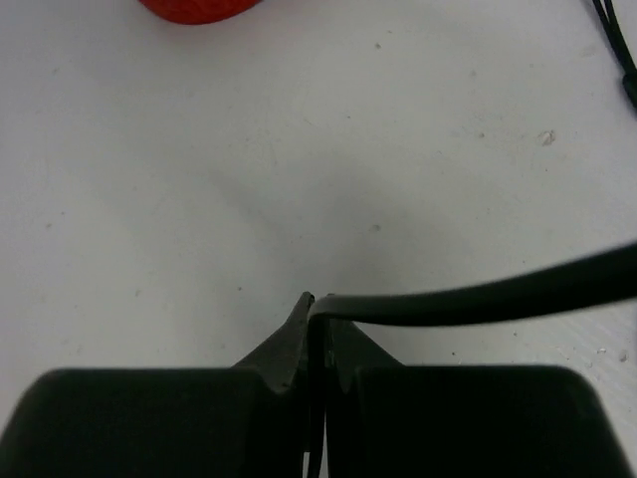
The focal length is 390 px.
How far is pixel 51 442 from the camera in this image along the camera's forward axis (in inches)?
1.18

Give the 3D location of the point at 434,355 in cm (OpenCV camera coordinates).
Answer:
(4.5, 4.6, 15.8)

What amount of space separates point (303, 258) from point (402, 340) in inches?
2.31

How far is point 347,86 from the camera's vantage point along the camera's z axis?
8.10 inches

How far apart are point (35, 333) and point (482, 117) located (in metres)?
0.26

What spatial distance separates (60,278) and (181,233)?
0.273 feet

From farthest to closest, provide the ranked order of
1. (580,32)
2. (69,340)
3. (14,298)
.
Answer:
(14,298) → (69,340) → (580,32)

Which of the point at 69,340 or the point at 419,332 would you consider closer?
the point at 419,332

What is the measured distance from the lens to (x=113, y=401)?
3.2 cm

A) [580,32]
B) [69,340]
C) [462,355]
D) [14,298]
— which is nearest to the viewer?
[462,355]

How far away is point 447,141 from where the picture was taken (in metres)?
0.18

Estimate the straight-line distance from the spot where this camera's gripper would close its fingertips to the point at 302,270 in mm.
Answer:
38

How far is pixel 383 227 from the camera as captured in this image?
0.587 feet

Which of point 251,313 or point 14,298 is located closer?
point 251,313

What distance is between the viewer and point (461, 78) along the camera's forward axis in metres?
0.19

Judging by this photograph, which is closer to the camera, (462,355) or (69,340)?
(462,355)

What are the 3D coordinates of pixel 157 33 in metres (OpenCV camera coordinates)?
(-0.112, -0.141, 0.262)

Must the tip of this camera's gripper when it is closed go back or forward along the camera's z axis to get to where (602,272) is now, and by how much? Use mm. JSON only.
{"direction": "back", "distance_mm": 100}

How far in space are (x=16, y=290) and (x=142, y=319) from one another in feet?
0.32

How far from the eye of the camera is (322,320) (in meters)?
0.11

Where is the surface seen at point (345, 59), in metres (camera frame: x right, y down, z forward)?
(0.012, -0.099, 0.211)

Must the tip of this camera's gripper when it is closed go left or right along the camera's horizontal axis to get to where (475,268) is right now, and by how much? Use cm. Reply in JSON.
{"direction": "right", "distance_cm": 6.5}

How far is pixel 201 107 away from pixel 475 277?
17.9cm

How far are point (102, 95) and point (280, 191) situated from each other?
159 millimetres

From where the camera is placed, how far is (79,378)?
3.4 cm

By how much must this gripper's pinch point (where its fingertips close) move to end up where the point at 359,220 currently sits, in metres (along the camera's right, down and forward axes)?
(0.019, -0.033, 0.034)

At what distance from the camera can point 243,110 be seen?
0.728ft
